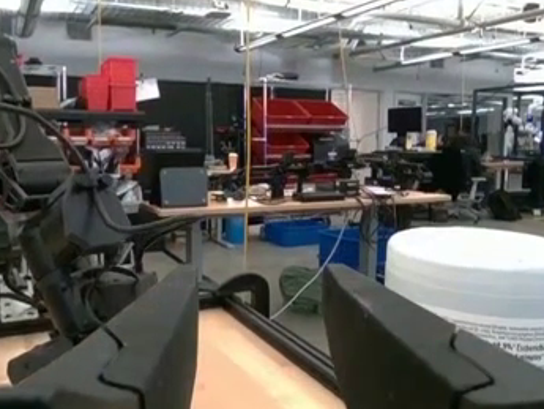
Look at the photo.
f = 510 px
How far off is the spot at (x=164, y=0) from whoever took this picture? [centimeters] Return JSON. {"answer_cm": 493.3}
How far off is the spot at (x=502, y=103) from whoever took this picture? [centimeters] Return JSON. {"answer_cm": 570.0}
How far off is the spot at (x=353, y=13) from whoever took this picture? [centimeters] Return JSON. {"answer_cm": 540.0}
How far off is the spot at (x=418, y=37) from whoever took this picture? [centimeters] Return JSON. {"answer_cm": 564.9}
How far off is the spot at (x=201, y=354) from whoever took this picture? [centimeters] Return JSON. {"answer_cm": 64.5}
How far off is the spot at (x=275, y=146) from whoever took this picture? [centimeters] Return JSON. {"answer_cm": 498.1}
